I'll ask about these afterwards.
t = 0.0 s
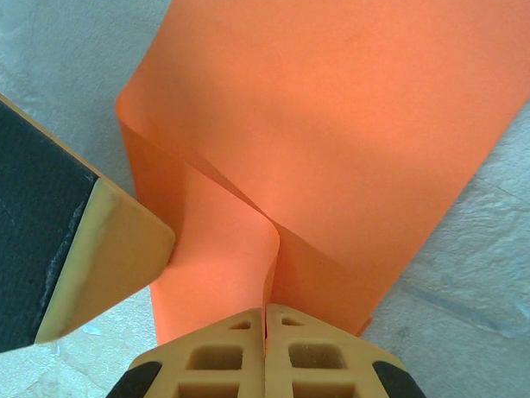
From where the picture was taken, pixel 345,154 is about 8.6 cm away.
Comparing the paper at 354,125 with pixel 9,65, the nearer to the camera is the paper at 354,125.
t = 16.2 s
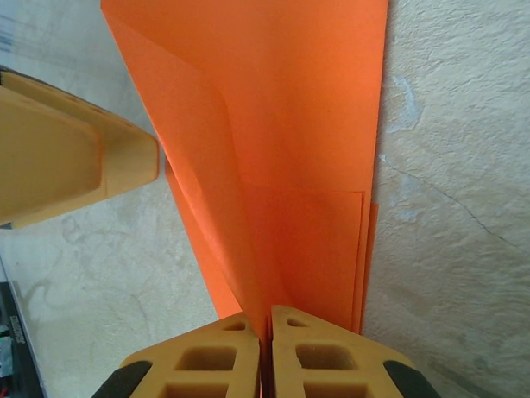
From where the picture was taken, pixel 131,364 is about 6.3 cm away.
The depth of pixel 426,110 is 7.6 cm.
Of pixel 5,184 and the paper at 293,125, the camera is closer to pixel 5,184.
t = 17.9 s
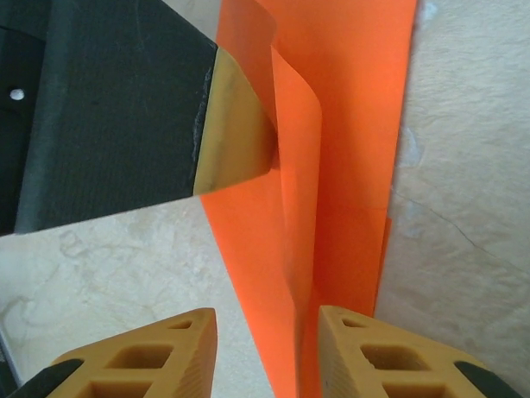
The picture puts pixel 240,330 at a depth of 13.9 cm.
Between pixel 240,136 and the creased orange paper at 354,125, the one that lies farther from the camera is the creased orange paper at 354,125.
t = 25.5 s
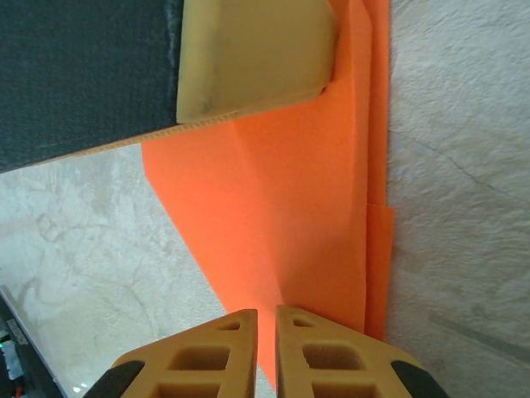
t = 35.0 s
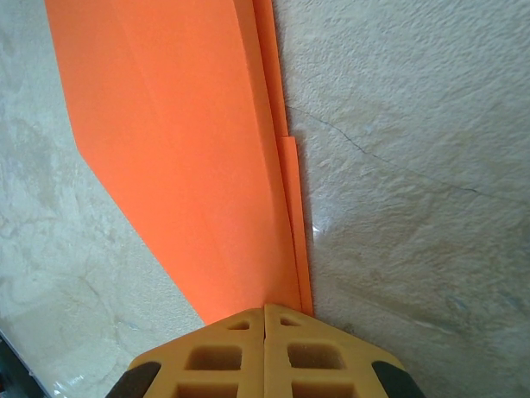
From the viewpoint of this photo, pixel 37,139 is 15.8 cm away.
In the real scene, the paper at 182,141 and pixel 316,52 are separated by 4.4 cm, point to point.
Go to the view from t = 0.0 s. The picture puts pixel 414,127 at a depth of 8.0 cm.
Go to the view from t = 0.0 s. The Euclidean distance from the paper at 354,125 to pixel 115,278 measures 6.9 cm.
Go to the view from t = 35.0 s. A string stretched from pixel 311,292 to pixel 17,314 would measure 28.1 cm.
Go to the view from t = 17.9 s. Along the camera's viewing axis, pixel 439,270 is 9.5 cm out.
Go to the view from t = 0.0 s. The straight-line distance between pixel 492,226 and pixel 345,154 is 3.7 cm.
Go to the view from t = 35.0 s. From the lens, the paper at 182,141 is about 9.3 cm away.
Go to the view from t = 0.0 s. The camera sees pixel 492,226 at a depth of 7.5 cm.
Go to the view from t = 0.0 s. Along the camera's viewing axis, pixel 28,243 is 6.3 cm out.
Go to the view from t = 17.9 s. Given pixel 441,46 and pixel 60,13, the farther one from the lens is pixel 441,46.
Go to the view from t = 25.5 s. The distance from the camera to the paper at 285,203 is 9.1 cm.
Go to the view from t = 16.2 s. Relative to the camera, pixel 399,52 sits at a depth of 8.1 cm.
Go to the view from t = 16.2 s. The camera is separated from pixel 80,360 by 22.1 cm.
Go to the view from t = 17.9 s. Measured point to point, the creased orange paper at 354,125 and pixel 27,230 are 9.5 cm apart.
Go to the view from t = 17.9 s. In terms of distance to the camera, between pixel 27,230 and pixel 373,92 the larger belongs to pixel 373,92.
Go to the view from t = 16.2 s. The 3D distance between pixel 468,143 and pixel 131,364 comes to 7.9 cm.
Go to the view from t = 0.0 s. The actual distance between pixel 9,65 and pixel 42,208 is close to 10.8 cm.
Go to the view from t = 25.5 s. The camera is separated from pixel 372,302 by 8.1 cm.
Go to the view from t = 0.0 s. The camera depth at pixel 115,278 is 8.0 cm.
